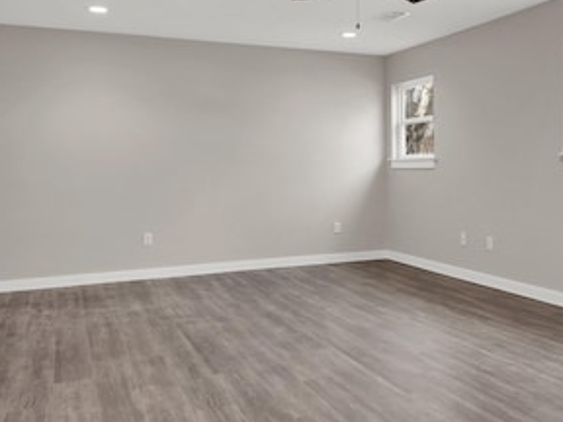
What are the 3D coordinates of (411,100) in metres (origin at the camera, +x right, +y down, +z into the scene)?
(1.60, -1.34, 7.23)

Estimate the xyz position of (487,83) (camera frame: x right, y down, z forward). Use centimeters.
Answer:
(198, -123, 556)

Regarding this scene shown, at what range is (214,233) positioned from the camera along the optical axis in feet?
22.7

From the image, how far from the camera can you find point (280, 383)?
10.7ft

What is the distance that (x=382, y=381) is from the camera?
10.4 ft

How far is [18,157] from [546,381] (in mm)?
5238

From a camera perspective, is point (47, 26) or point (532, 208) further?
point (47, 26)

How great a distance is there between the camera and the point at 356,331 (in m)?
4.21

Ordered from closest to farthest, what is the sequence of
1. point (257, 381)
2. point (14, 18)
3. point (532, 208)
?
point (257, 381)
point (532, 208)
point (14, 18)

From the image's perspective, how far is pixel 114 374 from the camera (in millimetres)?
3592

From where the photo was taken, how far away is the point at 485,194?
221 inches

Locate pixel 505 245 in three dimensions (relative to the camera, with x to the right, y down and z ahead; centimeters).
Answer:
(206, 31, 534)

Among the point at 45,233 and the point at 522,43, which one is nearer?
the point at 522,43

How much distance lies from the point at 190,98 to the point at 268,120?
2.89 feet

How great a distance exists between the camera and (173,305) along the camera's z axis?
531 centimetres

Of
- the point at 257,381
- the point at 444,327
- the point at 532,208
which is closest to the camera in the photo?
the point at 257,381

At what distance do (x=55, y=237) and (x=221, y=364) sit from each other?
3389 mm

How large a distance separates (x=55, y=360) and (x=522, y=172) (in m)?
3.84

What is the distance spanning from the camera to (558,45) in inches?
183

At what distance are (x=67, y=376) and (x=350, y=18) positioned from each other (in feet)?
12.4

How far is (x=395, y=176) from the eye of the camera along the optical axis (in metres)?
7.32

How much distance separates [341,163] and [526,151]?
8.87 feet

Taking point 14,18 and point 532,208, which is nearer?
point 532,208
